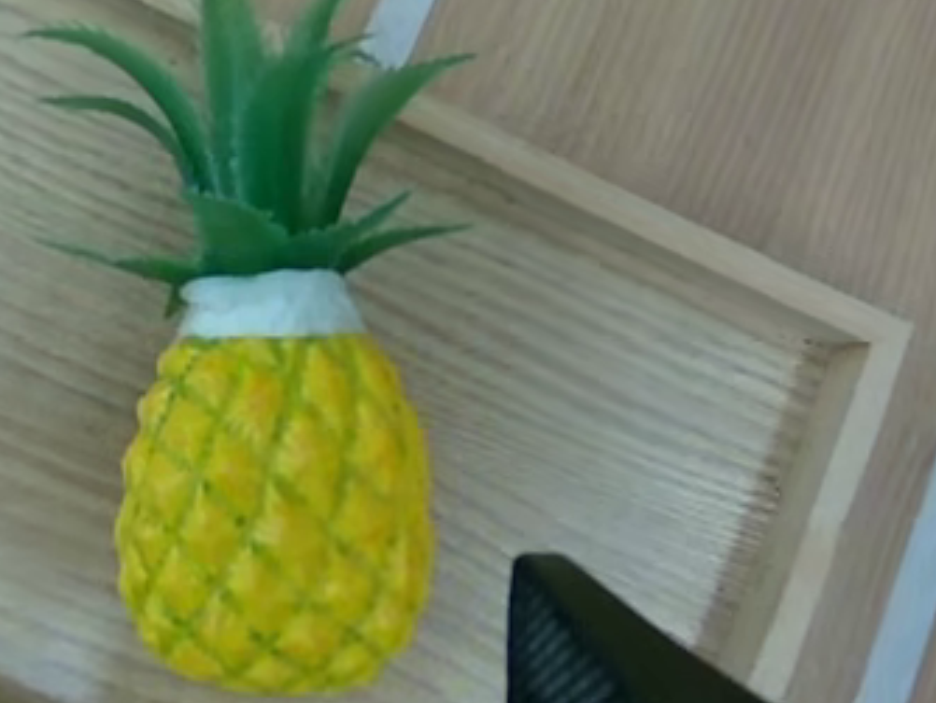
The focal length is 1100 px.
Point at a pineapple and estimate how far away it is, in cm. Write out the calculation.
Pixel: (276, 539)
Edges: (207, 681), (250, 2)
Span in the image = sqrt((250 - 207)^2 + (681 - 2)^2) = 680 px
Real span ≈ 11.6 cm
Depth = focal length * real span / span in the image = 1100 * 11.6 / 680 = 18.8 cm
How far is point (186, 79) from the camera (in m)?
0.240
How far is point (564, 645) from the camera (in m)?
0.098
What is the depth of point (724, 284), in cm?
23.6
